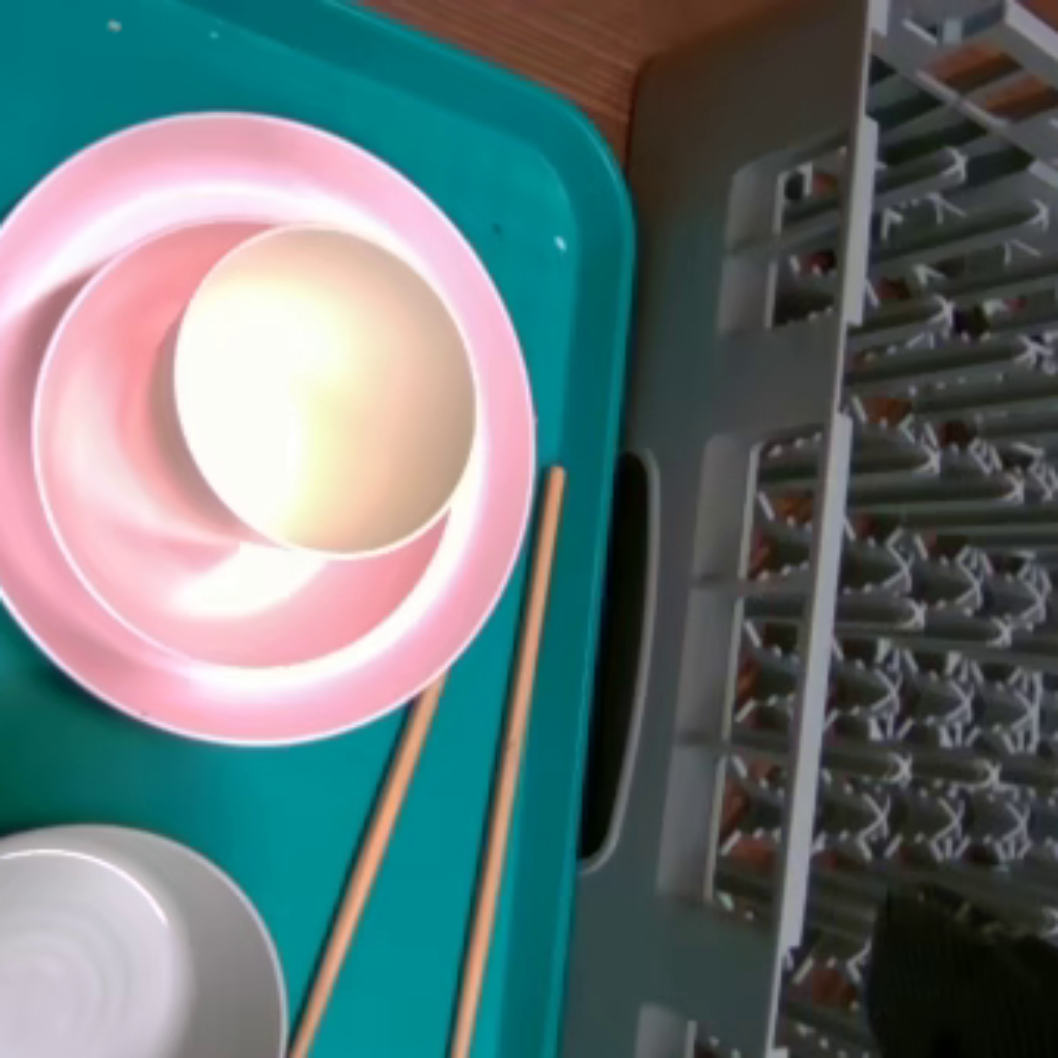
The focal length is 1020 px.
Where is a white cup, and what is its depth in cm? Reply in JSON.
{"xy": [322, 384], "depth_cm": 23.4}
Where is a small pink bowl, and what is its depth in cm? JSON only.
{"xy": [116, 539], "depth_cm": 28.1}
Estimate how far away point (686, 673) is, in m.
0.34
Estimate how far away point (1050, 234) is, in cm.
45.7
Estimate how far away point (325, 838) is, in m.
0.33
